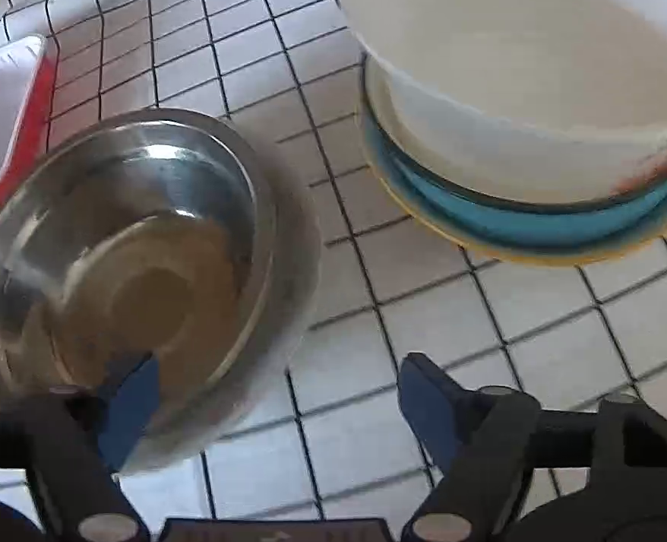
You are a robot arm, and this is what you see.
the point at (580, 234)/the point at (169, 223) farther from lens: The point at (169, 223)
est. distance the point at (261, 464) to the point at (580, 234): 17.0 centimetres
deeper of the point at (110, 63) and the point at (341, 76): The point at (110, 63)
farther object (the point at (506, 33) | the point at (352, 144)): The point at (352, 144)
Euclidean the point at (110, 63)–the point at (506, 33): 33.9 centimetres
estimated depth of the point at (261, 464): 25.2 centimetres
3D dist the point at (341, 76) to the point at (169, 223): 14.1 centimetres
